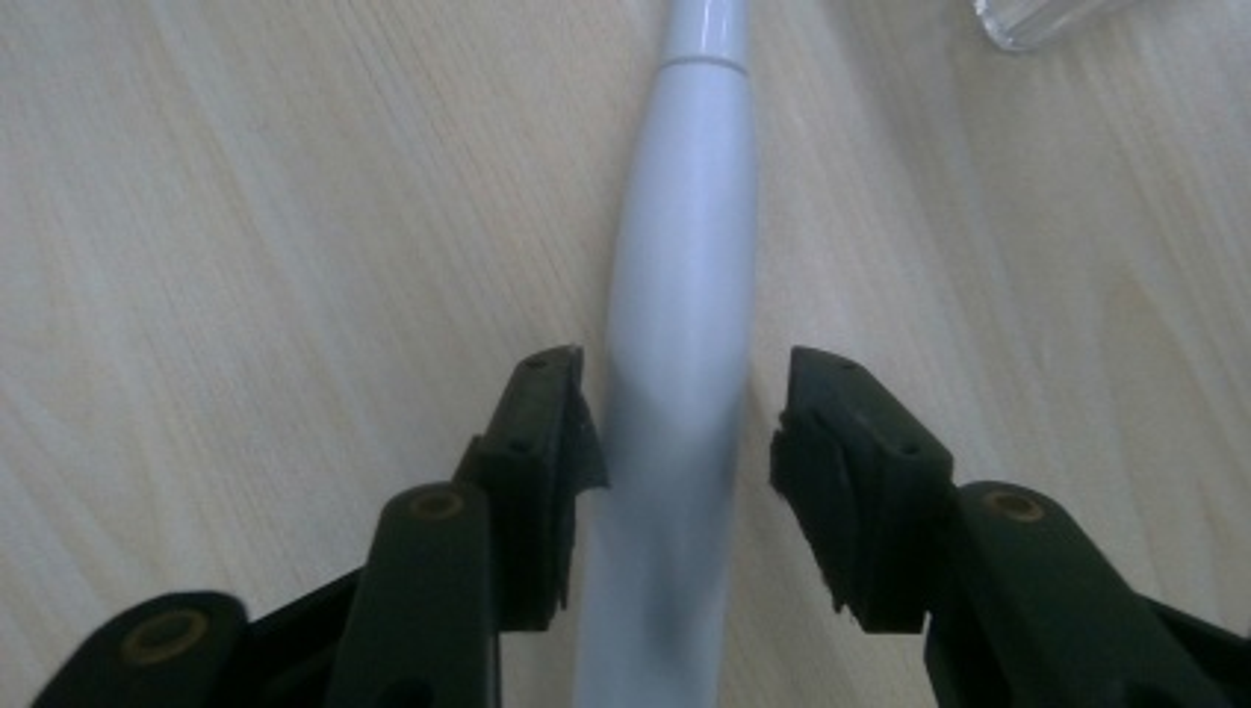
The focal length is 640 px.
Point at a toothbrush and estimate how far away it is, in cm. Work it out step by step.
Location: (680, 302)
Endpoints: (608, 349), (746, 362)
Size in the image = √((746 - 608)² + (362 - 349)²) = 139 px
True size ≈ 2.0 cm
Distance = focal length · true size / size in the image = 640 · 2.0 / 139 = 9.2 cm
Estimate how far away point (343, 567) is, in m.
0.125
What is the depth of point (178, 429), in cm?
12.3
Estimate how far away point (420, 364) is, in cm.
12.3
